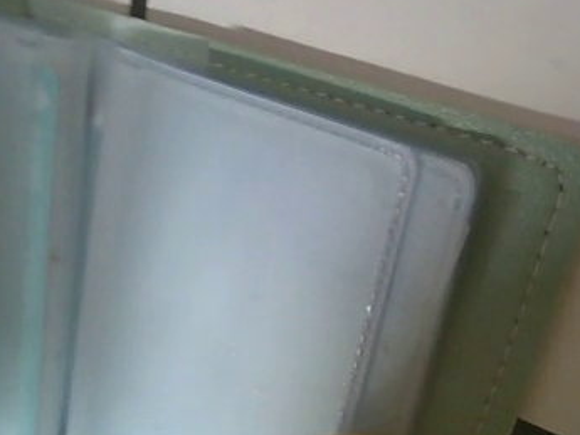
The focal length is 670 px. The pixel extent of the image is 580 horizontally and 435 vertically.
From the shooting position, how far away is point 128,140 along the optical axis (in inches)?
4.29

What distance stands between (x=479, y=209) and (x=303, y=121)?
0.085 feet

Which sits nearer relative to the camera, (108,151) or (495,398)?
(495,398)

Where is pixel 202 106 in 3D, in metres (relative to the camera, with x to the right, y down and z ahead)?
(-0.013, -0.016, 0.099)

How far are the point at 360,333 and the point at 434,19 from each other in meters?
0.04

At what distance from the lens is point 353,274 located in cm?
8.9

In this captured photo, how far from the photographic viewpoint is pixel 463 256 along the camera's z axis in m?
0.09

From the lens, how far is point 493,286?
0.277 ft

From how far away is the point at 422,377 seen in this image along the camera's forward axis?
8.7 cm

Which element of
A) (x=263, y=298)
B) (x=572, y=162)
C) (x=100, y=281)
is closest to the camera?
(x=572, y=162)

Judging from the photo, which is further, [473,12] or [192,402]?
[192,402]

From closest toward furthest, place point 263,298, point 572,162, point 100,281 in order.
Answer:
point 572,162 < point 263,298 < point 100,281

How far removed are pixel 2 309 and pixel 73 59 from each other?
52 millimetres

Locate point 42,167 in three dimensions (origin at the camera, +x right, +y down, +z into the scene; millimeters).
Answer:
(-42, -9, 117)

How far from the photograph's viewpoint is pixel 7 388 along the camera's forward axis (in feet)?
0.42

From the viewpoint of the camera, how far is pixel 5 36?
0.381ft

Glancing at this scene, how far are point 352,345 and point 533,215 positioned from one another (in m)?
0.03

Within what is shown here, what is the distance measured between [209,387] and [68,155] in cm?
4.6

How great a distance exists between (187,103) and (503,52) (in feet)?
0.15

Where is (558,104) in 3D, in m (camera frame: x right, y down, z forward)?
(0.032, -0.013, 0.077)

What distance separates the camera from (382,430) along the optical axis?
0.09 m

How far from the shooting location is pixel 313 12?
0.09 metres

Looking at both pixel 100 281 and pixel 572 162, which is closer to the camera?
pixel 572 162
